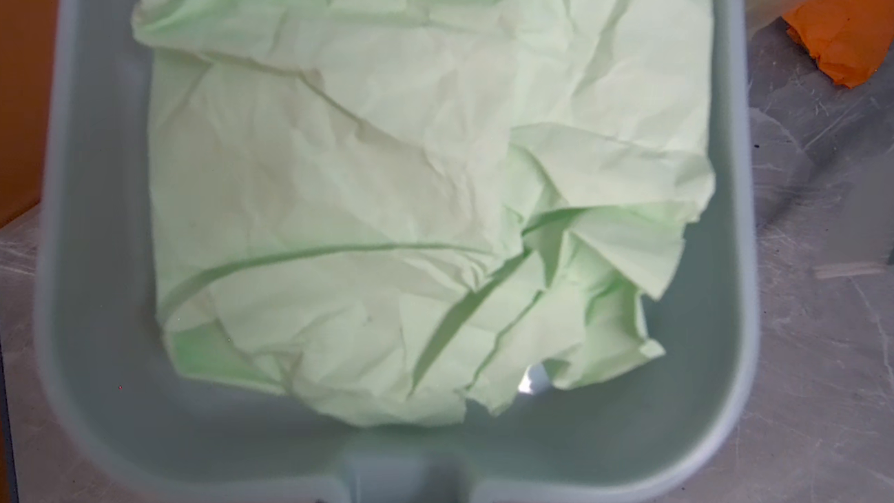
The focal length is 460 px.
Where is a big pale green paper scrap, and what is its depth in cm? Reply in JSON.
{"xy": [423, 14], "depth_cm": 8.3}
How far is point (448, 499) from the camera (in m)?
0.074
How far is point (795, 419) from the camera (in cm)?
31.5
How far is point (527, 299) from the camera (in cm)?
8.4
